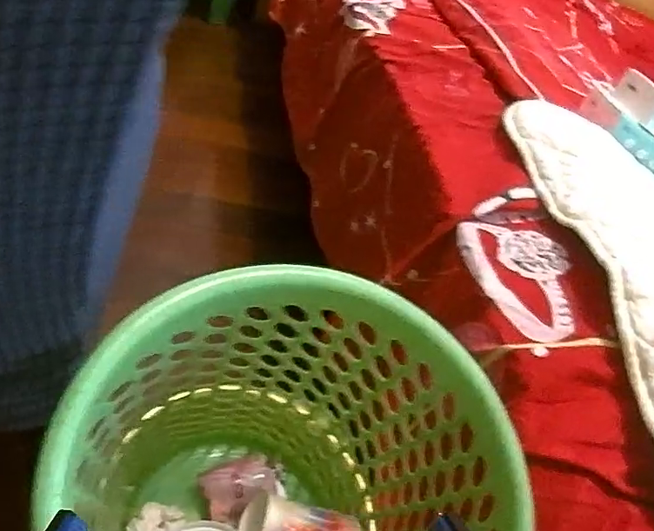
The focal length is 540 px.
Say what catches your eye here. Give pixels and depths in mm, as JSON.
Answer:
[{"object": "red cover", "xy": [438, 105], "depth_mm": 599}, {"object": "paper cup", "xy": [269, 513], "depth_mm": 377}, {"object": "green perforated waste basket", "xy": [455, 374], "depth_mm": 312}]

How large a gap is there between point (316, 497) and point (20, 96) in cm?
43.6

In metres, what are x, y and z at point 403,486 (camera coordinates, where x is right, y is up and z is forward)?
(0.061, -0.163, 0.378)

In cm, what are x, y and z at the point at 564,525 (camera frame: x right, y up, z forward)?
(16.1, -15.8, 29.4)

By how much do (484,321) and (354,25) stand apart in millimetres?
542

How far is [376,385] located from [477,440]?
0.08 m

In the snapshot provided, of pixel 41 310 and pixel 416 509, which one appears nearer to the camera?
pixel 41 310

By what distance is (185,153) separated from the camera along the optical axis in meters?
1.09

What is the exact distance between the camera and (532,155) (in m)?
0.51

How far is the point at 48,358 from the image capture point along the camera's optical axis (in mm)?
238

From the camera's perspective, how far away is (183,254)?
0.91m

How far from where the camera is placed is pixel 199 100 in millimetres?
1227

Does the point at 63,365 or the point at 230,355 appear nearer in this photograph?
the point at 63,365

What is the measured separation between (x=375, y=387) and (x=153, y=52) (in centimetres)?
28.2

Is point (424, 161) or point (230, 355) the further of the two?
point (424, 161)

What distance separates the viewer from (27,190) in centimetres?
14.5

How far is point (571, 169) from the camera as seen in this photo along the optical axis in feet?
1.58

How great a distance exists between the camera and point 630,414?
0.34m
